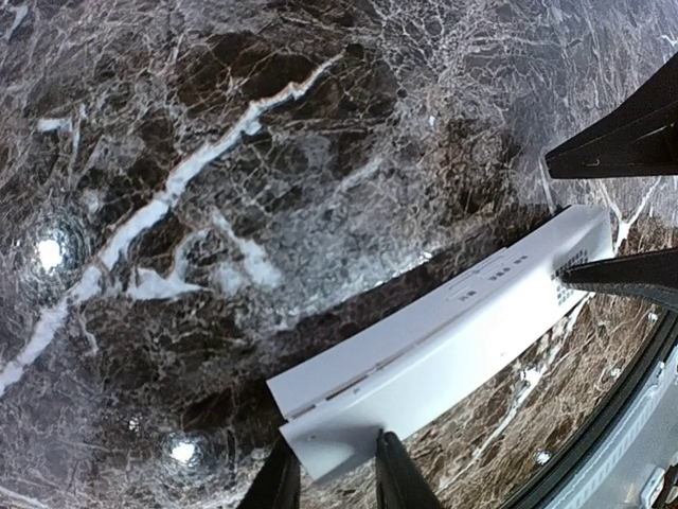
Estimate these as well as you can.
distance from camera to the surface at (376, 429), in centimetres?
9.0
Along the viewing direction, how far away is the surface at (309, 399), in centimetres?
9.1
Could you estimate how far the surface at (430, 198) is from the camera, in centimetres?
11.8
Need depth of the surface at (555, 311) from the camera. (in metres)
0.113
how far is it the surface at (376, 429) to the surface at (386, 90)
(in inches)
4.0
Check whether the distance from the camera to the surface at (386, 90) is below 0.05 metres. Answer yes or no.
no
